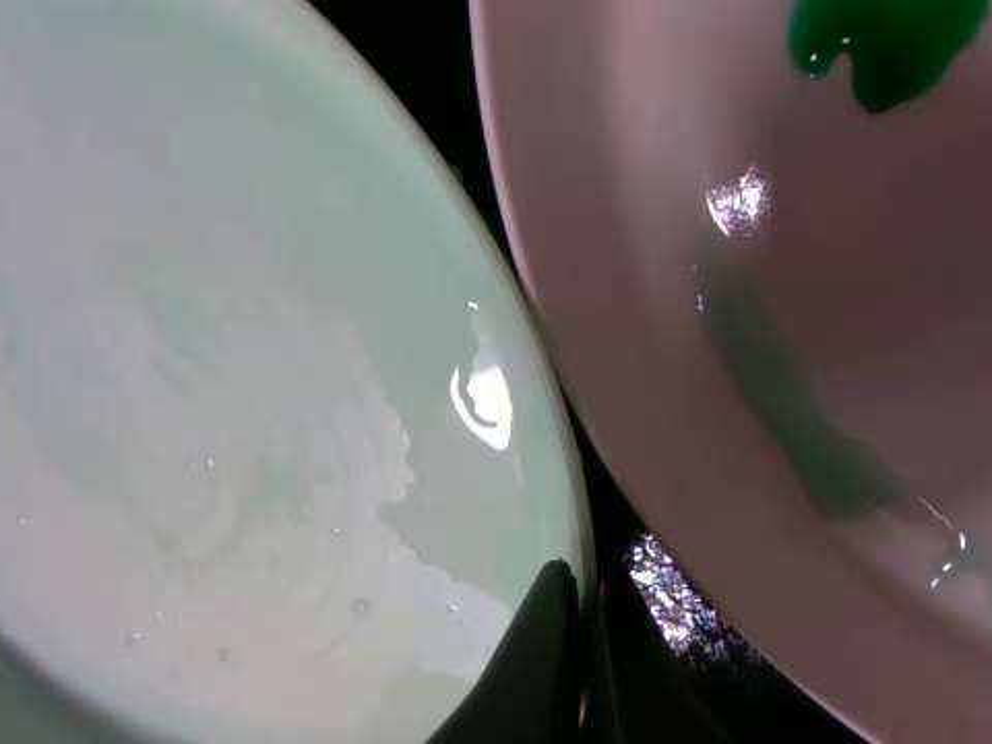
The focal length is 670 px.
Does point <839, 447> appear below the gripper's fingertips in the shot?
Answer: no
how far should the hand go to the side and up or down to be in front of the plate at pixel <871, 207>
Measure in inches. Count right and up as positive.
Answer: 1.4, 2.2
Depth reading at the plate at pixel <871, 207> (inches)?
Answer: 3.0
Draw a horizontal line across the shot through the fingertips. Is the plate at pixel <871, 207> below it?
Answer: no
